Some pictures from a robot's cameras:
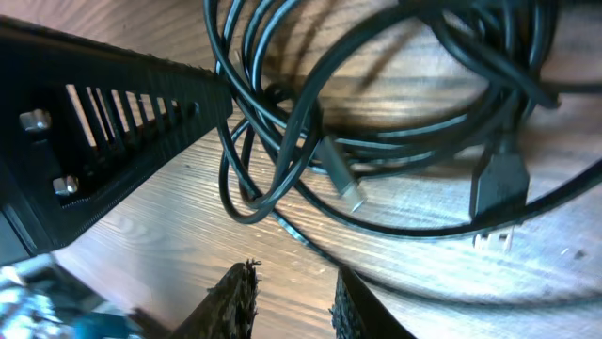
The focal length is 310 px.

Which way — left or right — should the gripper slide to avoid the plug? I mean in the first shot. left
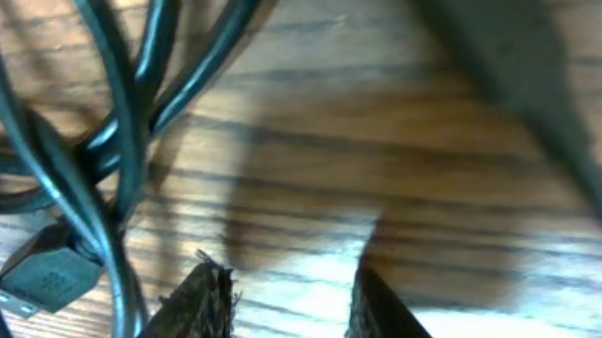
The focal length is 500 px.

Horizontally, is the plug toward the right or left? left
